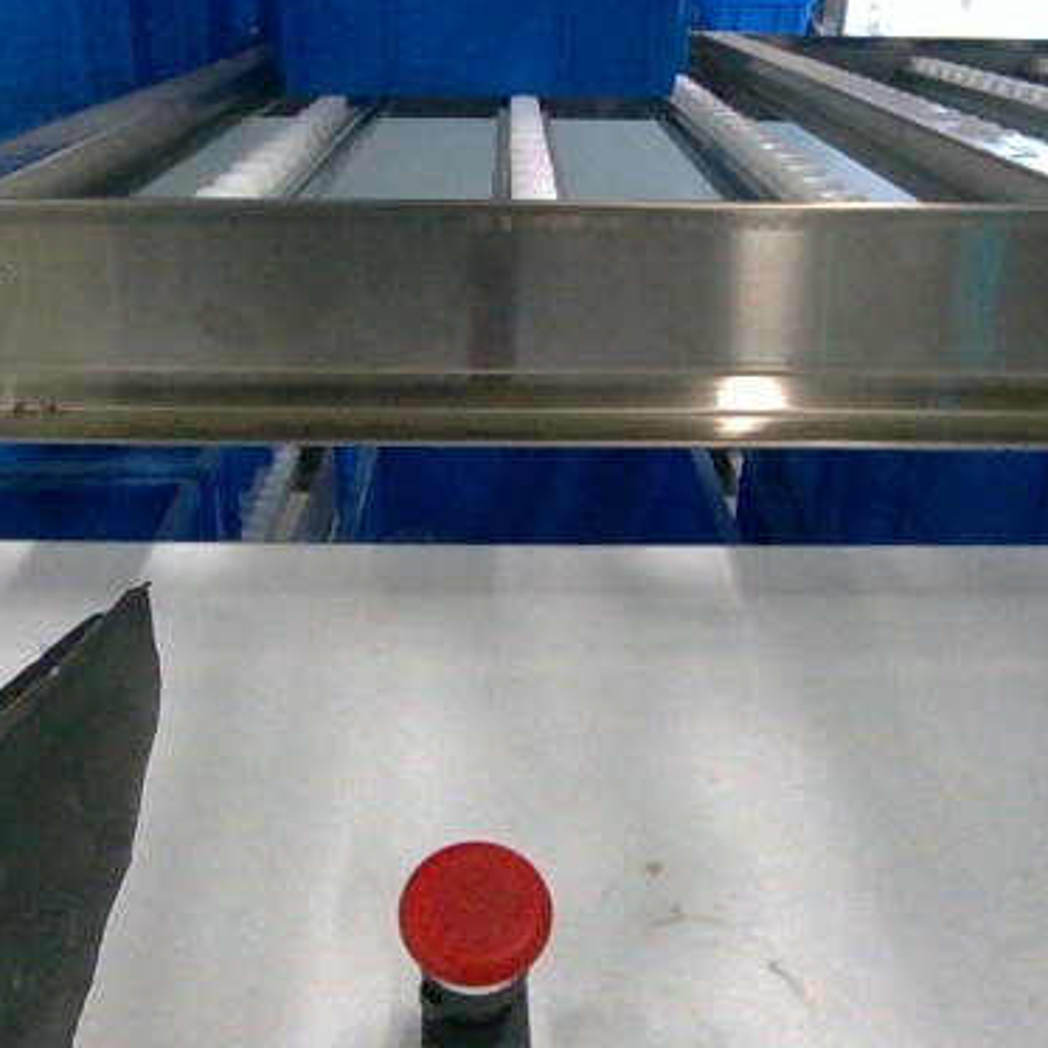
width (the red button):
3.7cm.
